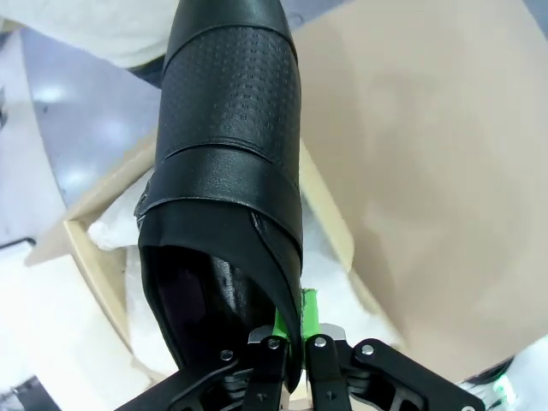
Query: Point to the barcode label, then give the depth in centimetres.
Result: No barcode label in view, so I can't say.
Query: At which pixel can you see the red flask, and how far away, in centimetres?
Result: I can't find the red flask in this picture.
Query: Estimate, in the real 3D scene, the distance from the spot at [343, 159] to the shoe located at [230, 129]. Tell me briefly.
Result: About 28.8 cm, straight-line.
